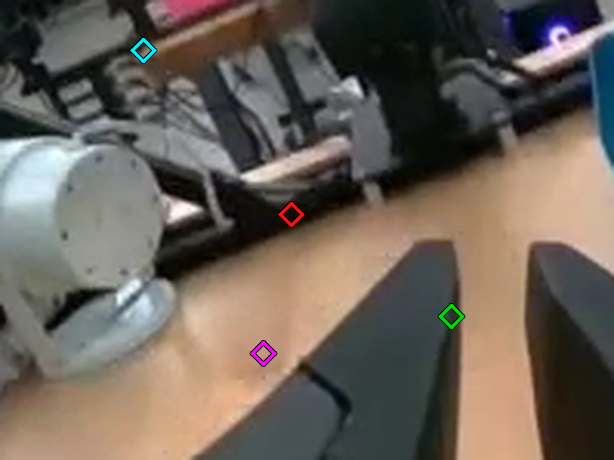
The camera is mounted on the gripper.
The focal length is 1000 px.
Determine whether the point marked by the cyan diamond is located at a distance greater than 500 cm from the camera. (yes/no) No
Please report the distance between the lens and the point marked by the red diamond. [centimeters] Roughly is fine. The camera is 76 cm from the point marked by the red diamond.
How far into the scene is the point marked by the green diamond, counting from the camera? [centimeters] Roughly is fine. 9 cm.
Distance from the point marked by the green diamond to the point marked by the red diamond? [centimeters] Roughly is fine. approx 68 cm
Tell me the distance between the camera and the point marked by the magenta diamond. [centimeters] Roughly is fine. It's about 60 cm away.
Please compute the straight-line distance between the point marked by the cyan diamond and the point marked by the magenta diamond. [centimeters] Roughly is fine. They're about 155 cm apart.
